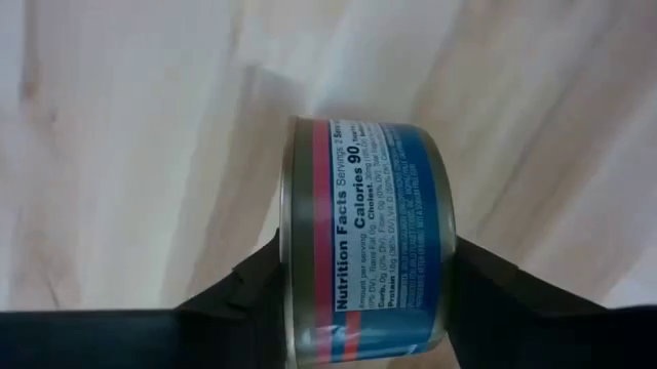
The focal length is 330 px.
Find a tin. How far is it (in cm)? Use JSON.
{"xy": [368, 232], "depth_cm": 7.8}
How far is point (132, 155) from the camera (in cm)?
15.9
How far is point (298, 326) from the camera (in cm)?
7.8
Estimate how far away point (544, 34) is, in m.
0.13
